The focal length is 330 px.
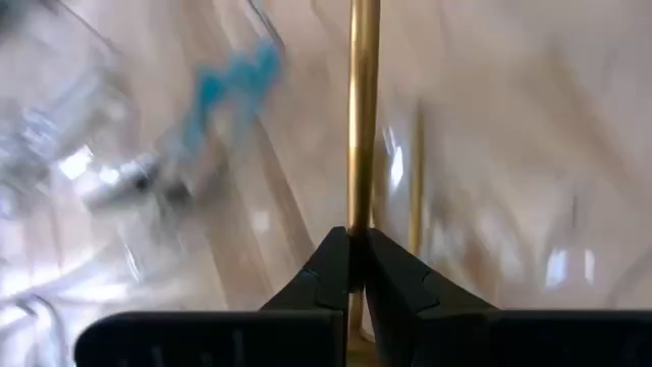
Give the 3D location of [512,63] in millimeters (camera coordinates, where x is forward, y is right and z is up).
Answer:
(241, 136, 90)

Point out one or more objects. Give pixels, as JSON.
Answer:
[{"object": "gold utensil", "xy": [363, 112]}]

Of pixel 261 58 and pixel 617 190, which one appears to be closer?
pixel 617 190

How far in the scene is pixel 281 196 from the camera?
27.9 centimetres

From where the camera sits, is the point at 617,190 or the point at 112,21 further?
the point at 112,21

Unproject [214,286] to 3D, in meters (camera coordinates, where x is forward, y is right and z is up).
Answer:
(0.279, -0.097, -0.086)

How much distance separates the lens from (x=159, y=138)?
0.350 m

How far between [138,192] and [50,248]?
132mm

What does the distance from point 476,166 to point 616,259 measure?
95 millimetres

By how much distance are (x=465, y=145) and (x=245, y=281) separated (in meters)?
0.202

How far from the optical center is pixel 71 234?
0.357 metres

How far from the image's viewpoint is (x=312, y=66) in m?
0.303

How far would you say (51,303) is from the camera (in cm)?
34.0

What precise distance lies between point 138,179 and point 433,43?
1.034 ft

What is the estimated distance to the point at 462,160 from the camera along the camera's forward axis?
0.236m

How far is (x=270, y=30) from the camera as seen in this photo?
1.093 ft

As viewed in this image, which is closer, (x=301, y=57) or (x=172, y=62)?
(x=301, y=57)

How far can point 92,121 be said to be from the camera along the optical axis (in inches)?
15.46
